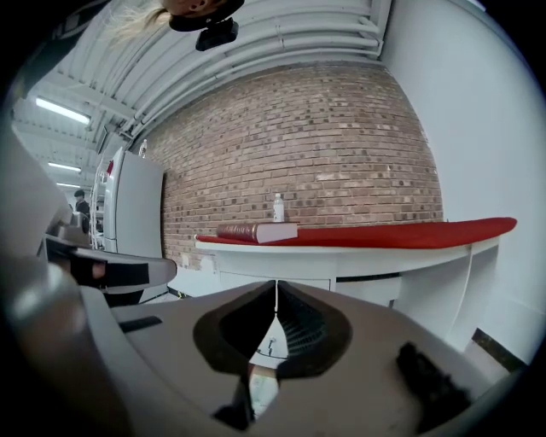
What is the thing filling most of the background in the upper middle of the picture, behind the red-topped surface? It is a brick wall.
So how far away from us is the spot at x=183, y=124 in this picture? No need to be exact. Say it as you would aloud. One hundred twenty-three centimetres.
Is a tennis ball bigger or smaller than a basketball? A tennis ball is smaller than a basketball.
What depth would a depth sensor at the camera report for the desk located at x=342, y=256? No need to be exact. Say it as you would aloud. Twenty-eight centimetres.
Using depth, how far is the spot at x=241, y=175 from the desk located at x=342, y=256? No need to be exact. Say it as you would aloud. Ninety-three centimetres.
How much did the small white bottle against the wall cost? The photo doesn't show a price, so I can't tell what the bottle cost.
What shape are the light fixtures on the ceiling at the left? Long and thin
